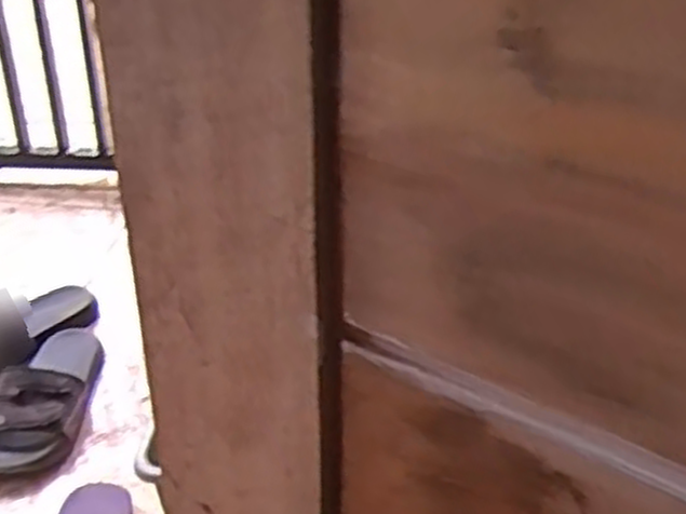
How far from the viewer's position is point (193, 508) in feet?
1.488

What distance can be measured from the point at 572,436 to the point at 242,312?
0.139 meters

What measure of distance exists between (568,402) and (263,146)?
13.4 cm

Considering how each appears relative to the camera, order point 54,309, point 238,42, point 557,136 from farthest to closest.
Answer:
point 54,309
point 238,42
point 557,136

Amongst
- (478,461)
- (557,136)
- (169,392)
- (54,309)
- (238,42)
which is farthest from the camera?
(54,309)

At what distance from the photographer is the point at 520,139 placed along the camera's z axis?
243mm

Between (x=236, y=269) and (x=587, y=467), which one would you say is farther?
(x=236, y=269)

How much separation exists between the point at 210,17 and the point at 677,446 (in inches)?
7.83

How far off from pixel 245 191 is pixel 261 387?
94mm

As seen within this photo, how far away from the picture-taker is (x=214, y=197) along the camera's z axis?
1.095 feet

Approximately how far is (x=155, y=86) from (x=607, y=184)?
0.173m

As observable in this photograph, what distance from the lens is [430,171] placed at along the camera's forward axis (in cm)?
26.6

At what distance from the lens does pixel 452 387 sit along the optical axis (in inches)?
12.03

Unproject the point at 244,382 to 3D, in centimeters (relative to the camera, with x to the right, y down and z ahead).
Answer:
(-4.3, 5.5, 37.5)

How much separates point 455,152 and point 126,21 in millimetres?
137

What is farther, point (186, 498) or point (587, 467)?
point (186, 498)

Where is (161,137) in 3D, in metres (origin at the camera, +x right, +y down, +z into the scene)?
(-0.071, -0.047, 0.336)

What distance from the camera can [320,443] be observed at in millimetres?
366

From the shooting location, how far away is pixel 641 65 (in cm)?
21.3

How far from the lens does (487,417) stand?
0.301 meters

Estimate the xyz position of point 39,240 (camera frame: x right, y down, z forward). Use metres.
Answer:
(-0.545, -0.030, 1.532)

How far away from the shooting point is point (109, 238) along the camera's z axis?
147.0 centimetres

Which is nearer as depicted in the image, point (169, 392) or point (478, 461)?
point (478, 461)
